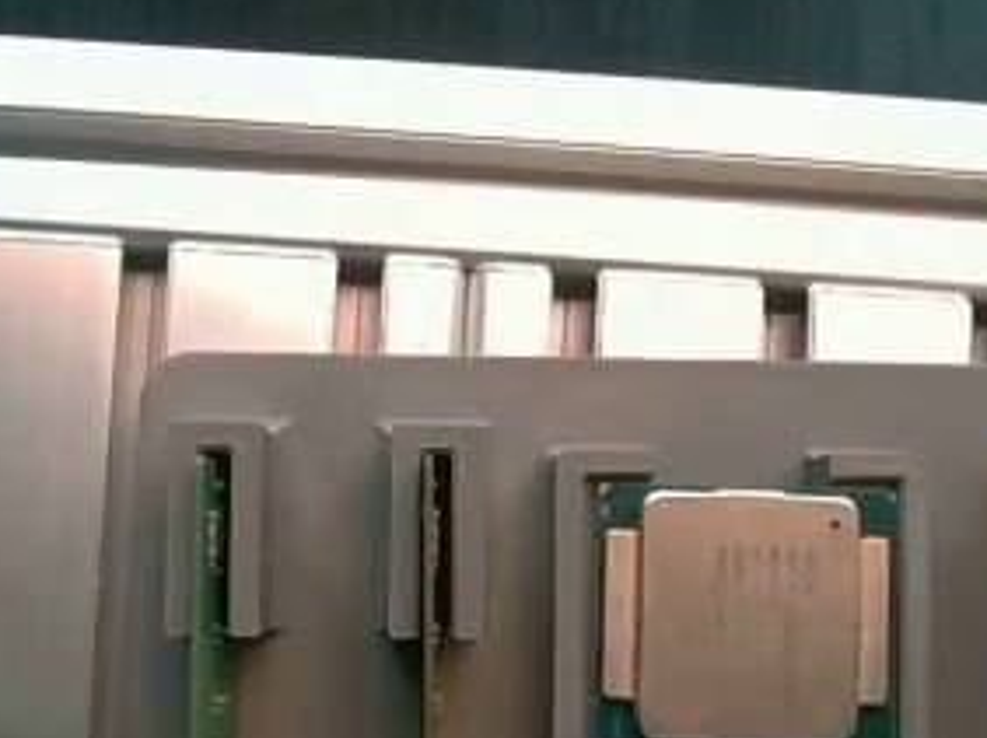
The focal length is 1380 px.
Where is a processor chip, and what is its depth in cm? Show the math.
Position in the image: (750, 571)
Edges: (638, 619), (859, 619)
Apparent span = 859 - 638 = 221 px
Actual span ≈ 3.8 cm
Distance from the camera = focal length × actual span / apparent span = 1380 × 3.8 / 221 = 23.7 cm
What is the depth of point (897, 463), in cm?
23.8
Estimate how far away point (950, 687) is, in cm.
24.9
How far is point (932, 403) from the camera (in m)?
0.253
